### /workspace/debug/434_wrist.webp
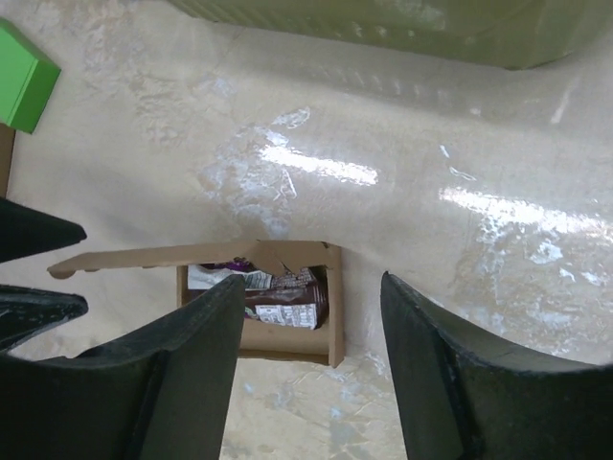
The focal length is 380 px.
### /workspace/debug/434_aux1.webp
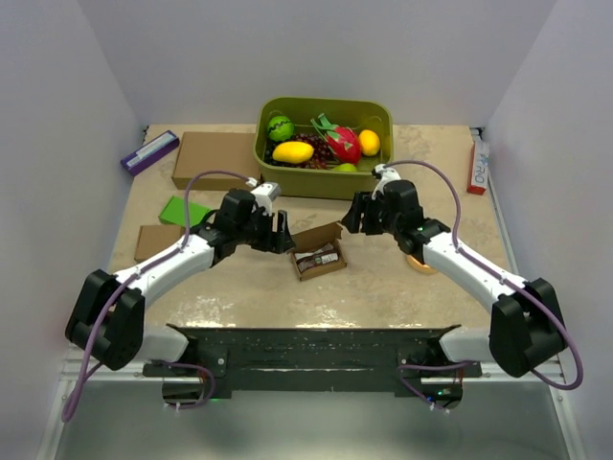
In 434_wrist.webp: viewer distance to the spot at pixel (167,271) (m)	0.343
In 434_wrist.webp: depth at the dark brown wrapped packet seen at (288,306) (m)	0.268
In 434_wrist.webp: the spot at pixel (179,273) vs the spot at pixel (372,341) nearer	spot at pixel (372,341)
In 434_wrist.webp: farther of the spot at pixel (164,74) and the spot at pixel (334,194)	spot at pixel (164,74)
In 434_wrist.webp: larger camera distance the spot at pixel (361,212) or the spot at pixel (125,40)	spot at pixel (125,40)
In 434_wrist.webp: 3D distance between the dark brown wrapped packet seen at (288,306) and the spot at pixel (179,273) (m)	0.102
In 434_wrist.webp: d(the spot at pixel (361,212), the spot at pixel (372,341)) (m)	0.091
